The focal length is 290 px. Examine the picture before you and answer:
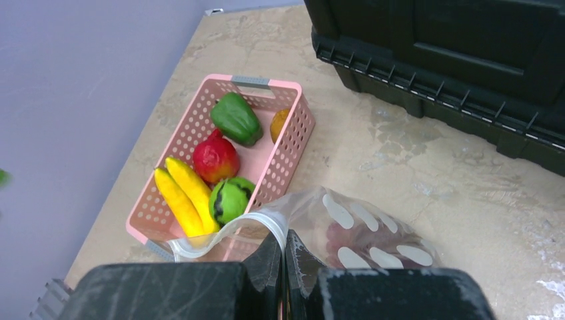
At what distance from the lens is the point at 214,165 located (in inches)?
17.95

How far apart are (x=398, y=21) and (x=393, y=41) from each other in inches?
0.99

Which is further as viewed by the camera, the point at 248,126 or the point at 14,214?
the point at 14,214

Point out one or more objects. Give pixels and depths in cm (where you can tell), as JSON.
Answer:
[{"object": "pale zipper strip", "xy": [266, 218]}, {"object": "pink basket", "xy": [293, 140], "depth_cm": 42.4}]

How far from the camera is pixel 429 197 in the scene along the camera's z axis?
36.0cm

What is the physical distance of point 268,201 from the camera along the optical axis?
0.409 metres

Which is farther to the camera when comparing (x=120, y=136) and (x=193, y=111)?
(x=120, y=136)

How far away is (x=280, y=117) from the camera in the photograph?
45.2 centimetres

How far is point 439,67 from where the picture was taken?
0.904ft

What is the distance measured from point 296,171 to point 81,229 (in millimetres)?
519

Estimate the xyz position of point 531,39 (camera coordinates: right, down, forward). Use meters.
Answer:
(0.172, -0.087, 0.201)

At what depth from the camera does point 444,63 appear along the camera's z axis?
26.7 centimetres

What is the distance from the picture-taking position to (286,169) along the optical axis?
1.418ft

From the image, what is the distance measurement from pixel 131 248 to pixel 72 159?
230 mm

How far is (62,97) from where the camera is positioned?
21.99 inches

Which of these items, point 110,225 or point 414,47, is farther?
point 110,225

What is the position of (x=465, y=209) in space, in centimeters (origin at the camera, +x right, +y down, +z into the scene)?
(21.0, 5.4, 33.9)

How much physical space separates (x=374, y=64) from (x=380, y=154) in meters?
0.132
